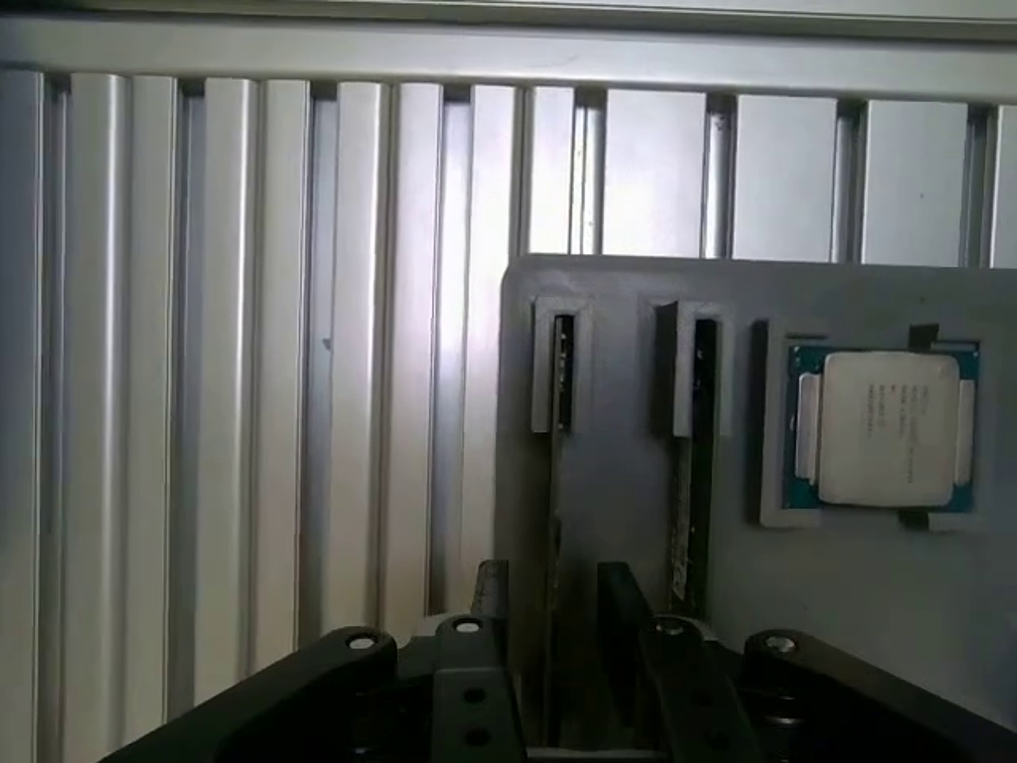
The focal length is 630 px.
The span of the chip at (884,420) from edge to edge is 5.0 centimetres.
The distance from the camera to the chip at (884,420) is 16.8 centimetres.
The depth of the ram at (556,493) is 18.0 centimetres.
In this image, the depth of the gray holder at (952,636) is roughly 18.4 centimetres.
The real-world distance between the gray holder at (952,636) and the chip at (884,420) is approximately 7.3 centimetres.
